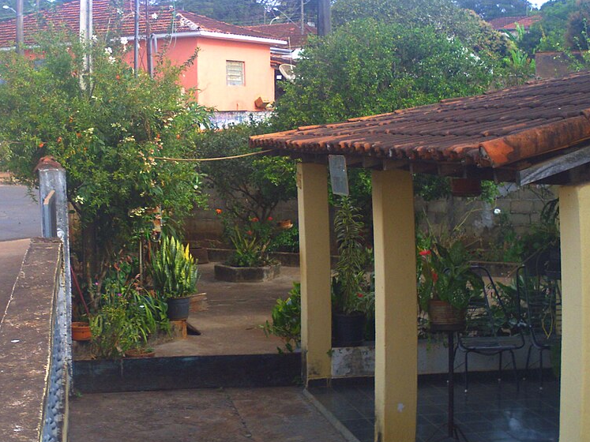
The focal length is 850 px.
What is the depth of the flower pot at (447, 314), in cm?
630.9
